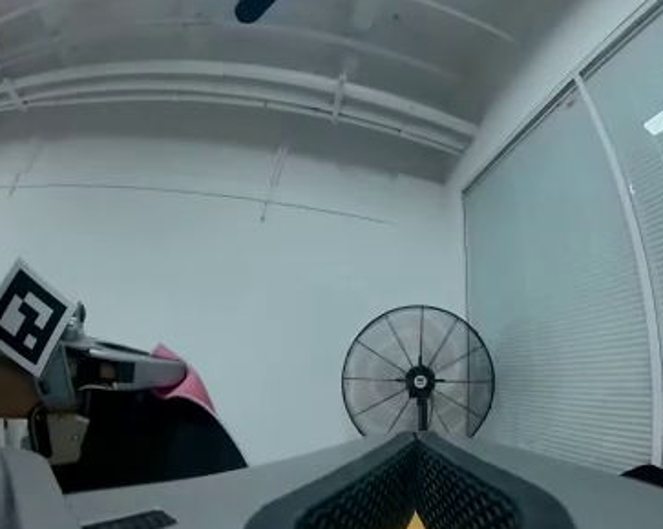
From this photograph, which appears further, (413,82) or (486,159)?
(413,82)

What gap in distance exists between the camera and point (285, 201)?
1.842 meters

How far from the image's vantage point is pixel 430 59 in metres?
1.760

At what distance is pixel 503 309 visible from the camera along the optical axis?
1101 millimetres

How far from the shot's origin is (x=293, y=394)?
1.445m

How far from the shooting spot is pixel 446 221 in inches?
72.31

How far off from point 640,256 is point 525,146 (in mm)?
859

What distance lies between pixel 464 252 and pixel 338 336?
910 millimetres

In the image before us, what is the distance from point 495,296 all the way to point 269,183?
1554mm

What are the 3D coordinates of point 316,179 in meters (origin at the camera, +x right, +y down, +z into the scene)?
(-0.112, -0.570, 1.911)

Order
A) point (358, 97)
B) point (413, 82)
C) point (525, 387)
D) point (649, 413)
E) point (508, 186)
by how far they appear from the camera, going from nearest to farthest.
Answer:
point (649, 413), point (525, 387), point (508, 186), point (358, 97), point (413, 82)

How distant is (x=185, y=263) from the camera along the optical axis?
1684mm

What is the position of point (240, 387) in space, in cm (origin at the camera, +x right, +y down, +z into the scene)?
(-52.0, 64.1, 145.6)

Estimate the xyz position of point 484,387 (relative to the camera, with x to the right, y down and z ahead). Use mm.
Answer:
(653, 548, 1008)

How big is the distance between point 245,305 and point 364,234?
2.706 ft

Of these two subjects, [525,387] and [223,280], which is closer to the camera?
[525,387]

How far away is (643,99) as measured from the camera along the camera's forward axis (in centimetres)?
46.8

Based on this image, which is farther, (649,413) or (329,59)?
(329,59)

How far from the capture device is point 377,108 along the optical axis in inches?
66.05

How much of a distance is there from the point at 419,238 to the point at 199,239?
137.2 cm

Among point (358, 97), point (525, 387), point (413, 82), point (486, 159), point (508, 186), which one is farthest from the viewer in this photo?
point (413, 82)

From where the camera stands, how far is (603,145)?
639 mm

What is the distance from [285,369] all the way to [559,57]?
6.943 feet
